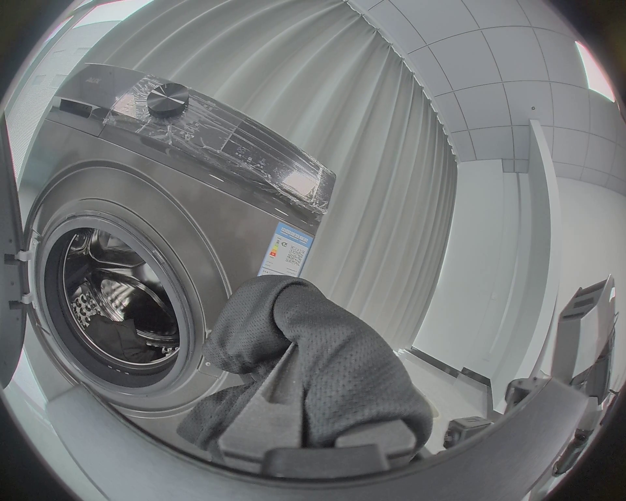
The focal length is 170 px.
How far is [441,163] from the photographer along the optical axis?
58.58 inches

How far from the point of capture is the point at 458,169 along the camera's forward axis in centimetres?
194.9

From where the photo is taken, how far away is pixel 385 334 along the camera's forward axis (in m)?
1.344

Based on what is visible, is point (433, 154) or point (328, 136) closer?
point (328, 136)

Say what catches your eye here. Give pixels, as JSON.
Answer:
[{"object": "drum", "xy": [124, 336]}]

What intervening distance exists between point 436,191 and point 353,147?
4.032ft

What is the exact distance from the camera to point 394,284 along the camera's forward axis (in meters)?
1.232

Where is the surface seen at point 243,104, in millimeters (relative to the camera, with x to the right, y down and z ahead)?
(-310, -661, 582)

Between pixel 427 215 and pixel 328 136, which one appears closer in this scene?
pixel 328 136

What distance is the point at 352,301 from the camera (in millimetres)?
1016

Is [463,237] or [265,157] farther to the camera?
[463,237]

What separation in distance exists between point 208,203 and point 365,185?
88.7 cm

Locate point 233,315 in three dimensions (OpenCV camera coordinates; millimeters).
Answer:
(-45, 37, 87)

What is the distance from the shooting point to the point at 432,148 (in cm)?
133.3

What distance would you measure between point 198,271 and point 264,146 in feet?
0.659

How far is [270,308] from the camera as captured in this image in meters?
0.079

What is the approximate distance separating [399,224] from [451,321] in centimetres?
155.4

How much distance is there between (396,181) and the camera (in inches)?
41.11
